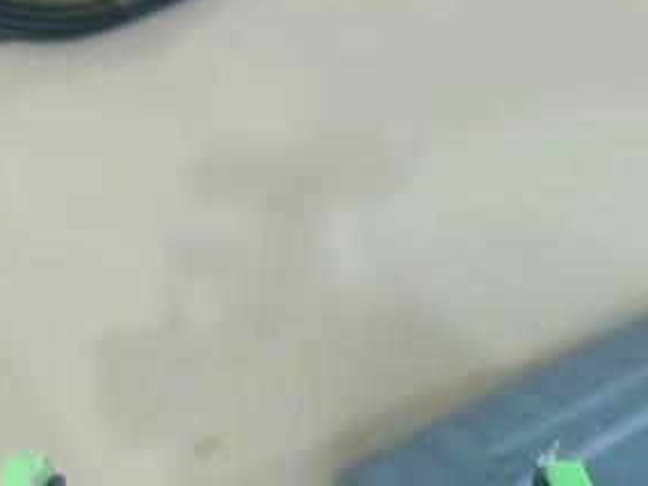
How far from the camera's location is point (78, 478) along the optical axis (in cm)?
34.4

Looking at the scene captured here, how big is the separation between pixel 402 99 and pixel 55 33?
15.2 cm

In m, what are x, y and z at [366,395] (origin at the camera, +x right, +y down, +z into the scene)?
(0.018, 0.067, 0.358)

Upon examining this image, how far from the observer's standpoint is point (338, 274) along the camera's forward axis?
14.04 inches

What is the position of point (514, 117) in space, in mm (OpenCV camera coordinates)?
(85, -57, 365)

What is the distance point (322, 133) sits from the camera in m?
0.36

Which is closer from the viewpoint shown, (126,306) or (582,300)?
(126,306)

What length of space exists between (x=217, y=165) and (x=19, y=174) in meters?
0.09

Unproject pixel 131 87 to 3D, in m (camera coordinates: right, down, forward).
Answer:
(-0.083, -0.066, 0.346)

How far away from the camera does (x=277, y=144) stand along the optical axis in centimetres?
35.3

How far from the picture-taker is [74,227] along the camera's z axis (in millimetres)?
344

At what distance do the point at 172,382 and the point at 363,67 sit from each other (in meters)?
0.16

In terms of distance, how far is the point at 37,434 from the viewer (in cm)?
34.2

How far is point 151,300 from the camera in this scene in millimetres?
348

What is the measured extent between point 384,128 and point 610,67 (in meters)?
0.11

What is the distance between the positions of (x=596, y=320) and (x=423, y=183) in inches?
4.11

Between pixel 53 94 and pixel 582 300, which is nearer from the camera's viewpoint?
pixel 53 94

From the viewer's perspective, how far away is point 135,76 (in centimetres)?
34.6

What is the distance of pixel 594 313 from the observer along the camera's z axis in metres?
0.37

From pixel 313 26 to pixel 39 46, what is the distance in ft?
0.39
